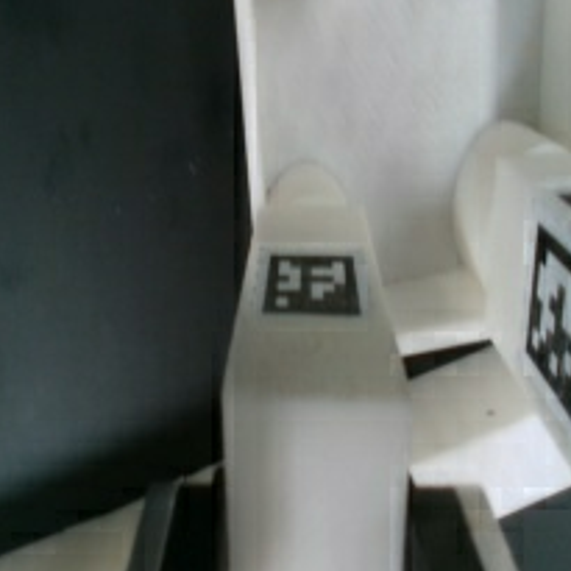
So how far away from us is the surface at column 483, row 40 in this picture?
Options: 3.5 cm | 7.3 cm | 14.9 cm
14.9 cm
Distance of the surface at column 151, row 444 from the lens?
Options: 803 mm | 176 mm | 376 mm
176 mm
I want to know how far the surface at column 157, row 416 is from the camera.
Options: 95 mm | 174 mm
174 mm
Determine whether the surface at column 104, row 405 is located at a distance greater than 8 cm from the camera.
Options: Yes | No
Yes
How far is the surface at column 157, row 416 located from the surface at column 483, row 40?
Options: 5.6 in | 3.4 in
5.6 in
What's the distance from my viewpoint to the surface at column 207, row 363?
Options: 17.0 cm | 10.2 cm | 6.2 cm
17.0 cm
